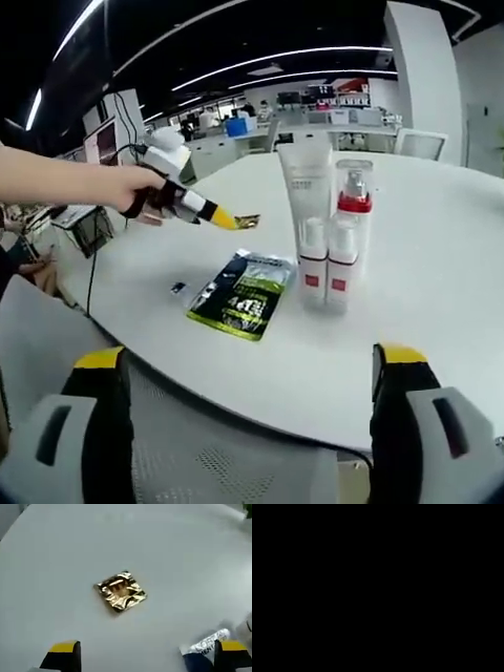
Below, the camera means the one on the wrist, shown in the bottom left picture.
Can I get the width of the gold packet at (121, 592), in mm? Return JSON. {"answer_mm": 60}
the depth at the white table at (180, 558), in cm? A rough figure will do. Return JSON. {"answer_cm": 27}
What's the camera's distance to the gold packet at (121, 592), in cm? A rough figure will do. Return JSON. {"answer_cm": 20}
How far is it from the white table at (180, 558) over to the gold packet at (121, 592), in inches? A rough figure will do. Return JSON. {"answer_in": 6}
